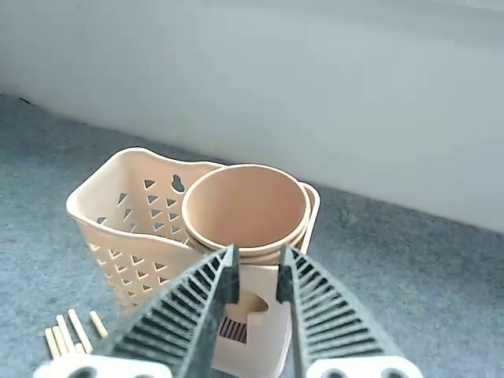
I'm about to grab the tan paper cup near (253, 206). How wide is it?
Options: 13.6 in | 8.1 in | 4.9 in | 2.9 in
2.9 in

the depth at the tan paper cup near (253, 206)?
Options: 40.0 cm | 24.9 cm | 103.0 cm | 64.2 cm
24.9 cm

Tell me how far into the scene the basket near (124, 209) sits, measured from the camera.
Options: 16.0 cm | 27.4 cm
27.4 cm

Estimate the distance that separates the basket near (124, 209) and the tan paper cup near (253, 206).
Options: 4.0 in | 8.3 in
4.0 in

